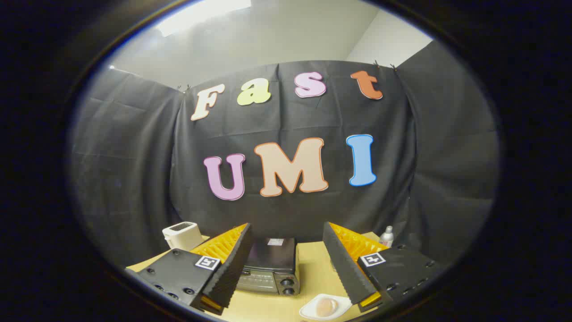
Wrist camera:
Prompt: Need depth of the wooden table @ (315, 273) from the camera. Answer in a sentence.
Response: Measured from the camera, the wooden table @ (315, 273) is 0.433 m away.

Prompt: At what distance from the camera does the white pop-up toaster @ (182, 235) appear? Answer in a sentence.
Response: The white pop-up toaster @ (182, 235) sits 0.490 m from the camera.

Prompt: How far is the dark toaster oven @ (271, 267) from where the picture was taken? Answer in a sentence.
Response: The depth of the dark toaster oven @ (271, 267) is 0.292 m.

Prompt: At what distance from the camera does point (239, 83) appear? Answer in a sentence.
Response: The z-distance from the camera to point (239, 83) is 0.836 m.

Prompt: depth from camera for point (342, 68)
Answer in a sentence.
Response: The z-distance from the camera to point (342, 68) is 0.732 m.

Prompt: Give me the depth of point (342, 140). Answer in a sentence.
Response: Measured from the camera, point (342, 140) is 0.719 m away.

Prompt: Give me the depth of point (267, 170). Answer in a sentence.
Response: Point (267, 170) has a depth from the camera of 0.752 m.

